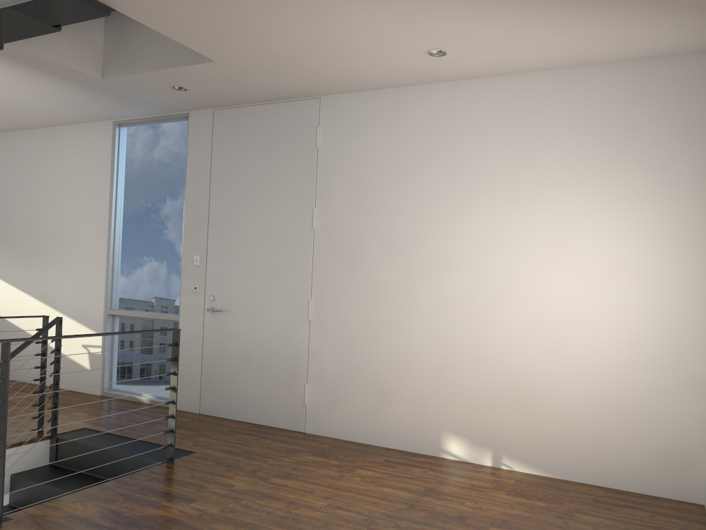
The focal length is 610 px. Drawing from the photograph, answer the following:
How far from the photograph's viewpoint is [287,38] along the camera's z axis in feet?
10.0

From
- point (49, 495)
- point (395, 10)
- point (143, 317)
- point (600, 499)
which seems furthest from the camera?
point (143, 317)

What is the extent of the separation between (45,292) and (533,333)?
13.3 ft

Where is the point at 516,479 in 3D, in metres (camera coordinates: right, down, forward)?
(0.86, 1.04, 3.22)

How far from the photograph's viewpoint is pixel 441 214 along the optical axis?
3.59m

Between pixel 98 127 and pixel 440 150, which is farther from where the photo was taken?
pixel 98 127

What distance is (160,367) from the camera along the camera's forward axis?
4.71 meters

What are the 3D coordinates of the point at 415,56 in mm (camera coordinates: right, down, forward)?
(330, -1184, 3231)

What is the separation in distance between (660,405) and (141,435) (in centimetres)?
292

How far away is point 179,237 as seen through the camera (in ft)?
15.1

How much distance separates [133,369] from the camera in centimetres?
484

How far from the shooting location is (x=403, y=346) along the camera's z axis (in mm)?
3683

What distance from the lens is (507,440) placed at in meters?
3.39

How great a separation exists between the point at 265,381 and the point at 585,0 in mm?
2897

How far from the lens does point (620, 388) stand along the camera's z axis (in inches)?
123

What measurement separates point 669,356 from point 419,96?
1993mm

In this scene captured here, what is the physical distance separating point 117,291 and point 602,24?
12.8 ft

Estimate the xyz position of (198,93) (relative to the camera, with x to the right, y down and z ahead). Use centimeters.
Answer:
(-102, -124, 406)

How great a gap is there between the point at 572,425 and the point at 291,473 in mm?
1499

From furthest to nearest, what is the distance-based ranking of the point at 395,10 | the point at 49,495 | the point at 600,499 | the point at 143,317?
the point at 143,317
the point at 49,495
the point at 600,499
the point at 395,10

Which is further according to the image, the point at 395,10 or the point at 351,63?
the point at 351,63

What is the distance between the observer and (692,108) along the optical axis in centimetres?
301

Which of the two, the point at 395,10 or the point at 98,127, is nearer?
the point at 395,10
